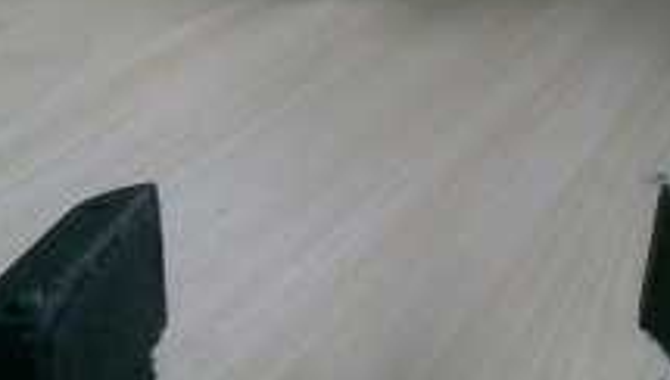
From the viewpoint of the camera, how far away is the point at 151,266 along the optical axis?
91 mm

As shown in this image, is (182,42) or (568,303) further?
(182,42)

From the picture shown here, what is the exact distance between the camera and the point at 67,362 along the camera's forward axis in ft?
0.22

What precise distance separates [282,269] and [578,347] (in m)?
0.08

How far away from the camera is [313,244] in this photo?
17.5 centimetres

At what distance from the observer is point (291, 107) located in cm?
20.5

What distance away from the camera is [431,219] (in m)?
0.19

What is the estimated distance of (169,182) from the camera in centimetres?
17.5

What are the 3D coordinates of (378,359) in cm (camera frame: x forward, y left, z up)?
(15.9, -1.0, -4.0)

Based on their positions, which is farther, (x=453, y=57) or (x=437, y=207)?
(x=453, y=57)

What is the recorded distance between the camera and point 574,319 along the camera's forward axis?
0.18 metres

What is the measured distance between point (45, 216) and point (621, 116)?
0.654ft

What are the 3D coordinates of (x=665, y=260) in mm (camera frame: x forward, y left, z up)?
(94, -46, -10)

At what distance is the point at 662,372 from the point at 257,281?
110 millimetres

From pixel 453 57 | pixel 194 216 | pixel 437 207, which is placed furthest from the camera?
pixel 453 57

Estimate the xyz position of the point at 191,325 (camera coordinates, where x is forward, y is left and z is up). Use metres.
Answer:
(0.151, 0.032, -0.030)

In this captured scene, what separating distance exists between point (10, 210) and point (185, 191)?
0.134ft

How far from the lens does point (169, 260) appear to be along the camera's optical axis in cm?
16.1

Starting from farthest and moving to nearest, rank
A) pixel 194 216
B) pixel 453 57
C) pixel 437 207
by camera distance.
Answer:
pixel 453 57, pixel 437 207, pixel 194 216

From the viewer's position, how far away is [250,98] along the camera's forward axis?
7.98 inches

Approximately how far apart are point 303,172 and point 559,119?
10.3 centimetres

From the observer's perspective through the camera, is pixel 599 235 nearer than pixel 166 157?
No

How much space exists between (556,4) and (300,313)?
0.20 meters
